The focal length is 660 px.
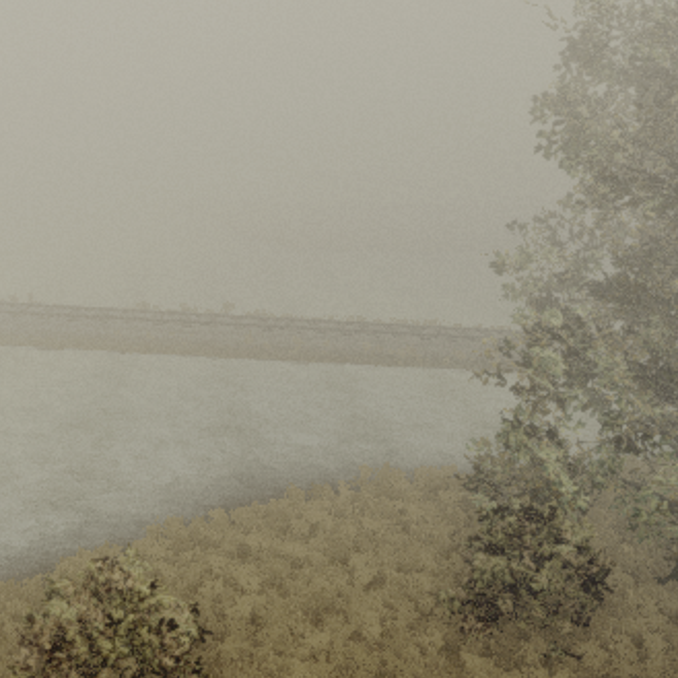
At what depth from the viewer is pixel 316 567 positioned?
55.8 ft

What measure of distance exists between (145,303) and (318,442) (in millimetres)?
16353

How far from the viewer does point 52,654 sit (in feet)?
30.1

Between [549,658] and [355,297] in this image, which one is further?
[355,297]

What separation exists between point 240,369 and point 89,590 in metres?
19.3

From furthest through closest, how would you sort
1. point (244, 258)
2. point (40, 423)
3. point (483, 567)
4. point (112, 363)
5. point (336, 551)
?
point (244, 258) → point (112, 363) → point (40, 423) → point (336, 551) → point (483, 567)

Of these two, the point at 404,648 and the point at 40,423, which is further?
the point at 40,423

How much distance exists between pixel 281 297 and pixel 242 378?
16.4m

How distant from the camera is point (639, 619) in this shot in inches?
666

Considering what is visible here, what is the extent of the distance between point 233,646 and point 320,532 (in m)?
4.66

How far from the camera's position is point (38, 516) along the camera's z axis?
17.3 metres

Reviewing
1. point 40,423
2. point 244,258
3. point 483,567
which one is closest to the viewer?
point 483,567

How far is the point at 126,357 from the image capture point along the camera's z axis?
29940 mm

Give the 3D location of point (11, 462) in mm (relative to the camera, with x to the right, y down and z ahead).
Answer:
(-10329, 3907, 19691)

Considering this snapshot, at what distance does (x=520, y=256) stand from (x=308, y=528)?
422 inches

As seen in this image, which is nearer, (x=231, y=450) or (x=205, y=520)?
(x=205, y=520)

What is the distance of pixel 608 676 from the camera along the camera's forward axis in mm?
15212
